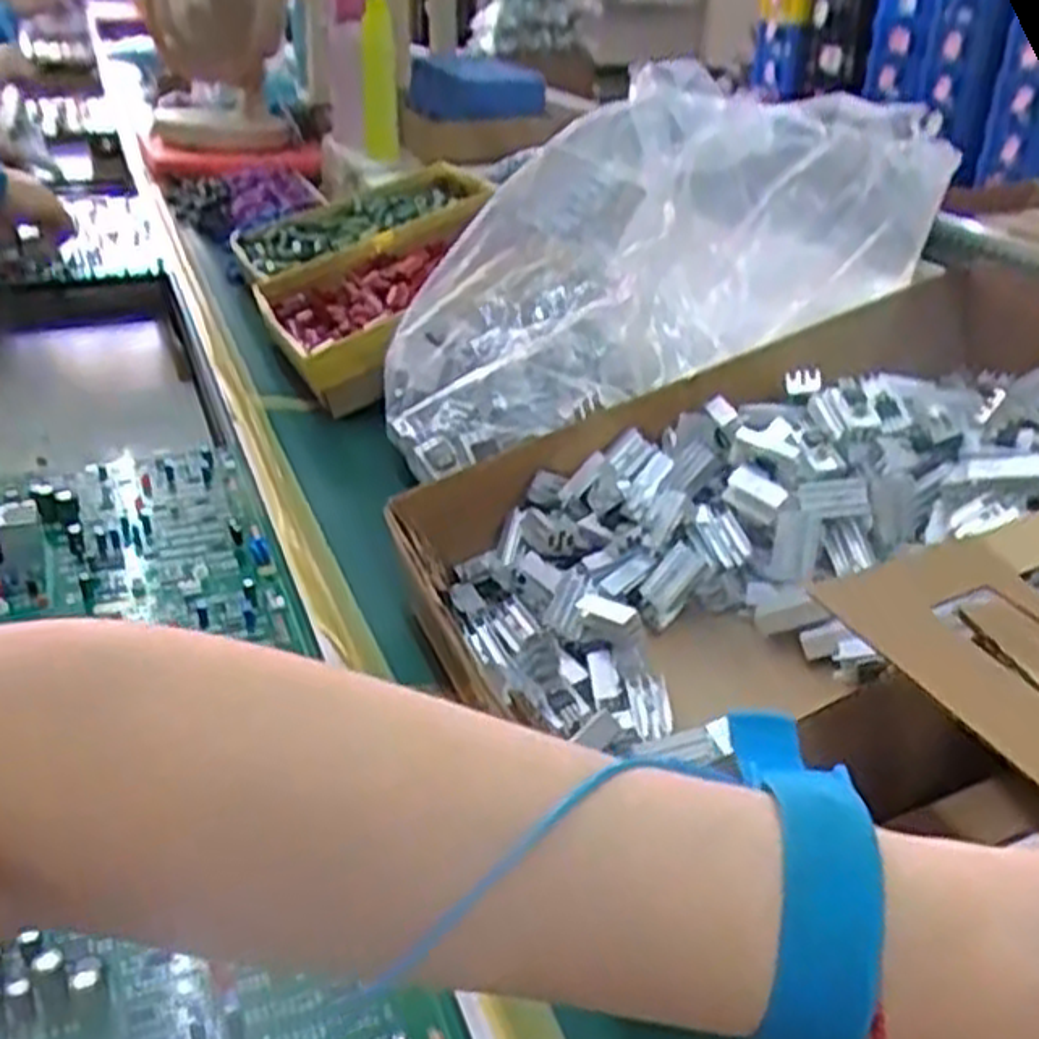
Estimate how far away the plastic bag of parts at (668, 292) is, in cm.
62.6
